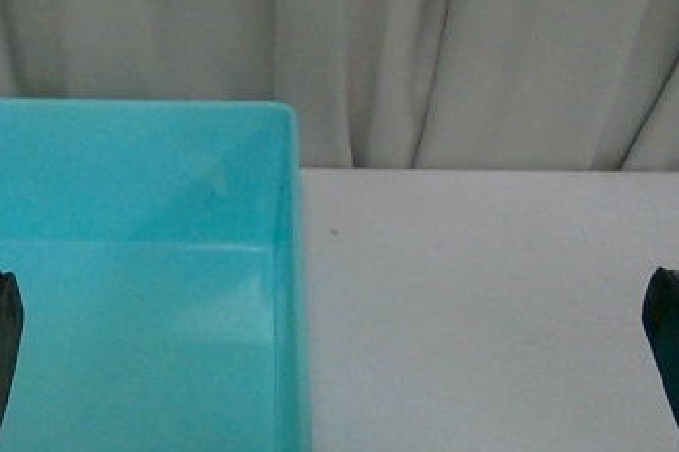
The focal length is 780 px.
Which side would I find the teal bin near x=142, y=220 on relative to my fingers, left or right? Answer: left
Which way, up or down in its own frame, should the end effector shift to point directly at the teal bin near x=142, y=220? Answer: down
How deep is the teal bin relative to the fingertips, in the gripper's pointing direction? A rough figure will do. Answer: about 30 centimeters
